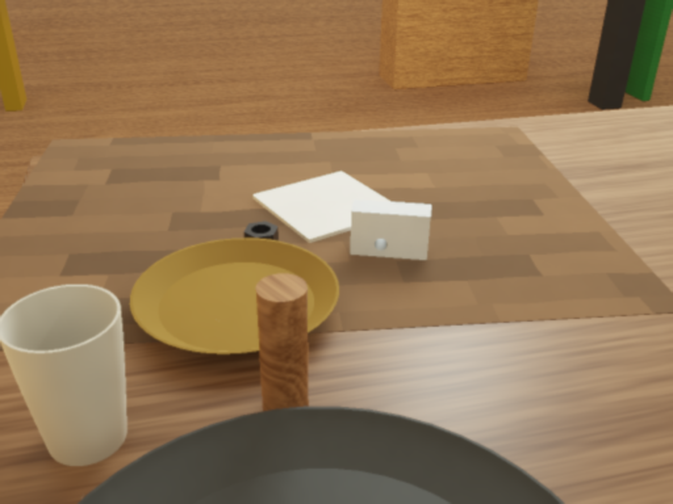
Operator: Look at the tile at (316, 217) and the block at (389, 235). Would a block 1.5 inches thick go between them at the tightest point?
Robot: No.
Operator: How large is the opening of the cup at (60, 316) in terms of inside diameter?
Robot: About 2.2 inches.
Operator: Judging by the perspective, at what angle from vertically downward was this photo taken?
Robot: About 59 degrees.
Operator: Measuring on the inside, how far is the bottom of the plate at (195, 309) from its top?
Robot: About 0.5 inches.
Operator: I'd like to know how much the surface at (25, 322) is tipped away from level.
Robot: About 86 degrees.
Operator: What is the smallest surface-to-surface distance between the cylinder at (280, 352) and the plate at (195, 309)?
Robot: About 0.9 inches.
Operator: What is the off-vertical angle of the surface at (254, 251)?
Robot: About 53 degrees.
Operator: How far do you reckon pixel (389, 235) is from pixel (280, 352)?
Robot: About 8.1 inches.
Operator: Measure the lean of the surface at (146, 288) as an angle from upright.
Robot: About 53 degrees.
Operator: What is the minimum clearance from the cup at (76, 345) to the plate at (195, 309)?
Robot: About 1.9 inches.
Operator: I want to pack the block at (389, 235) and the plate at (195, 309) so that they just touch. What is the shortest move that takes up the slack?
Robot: About 1.6 inches.
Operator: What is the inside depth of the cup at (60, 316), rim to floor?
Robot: About 3.2 inches.
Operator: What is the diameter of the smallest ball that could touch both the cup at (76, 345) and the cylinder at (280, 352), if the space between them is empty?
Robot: About 2.8 inches.
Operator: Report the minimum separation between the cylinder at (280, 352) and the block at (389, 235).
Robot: About 6.7 inches.
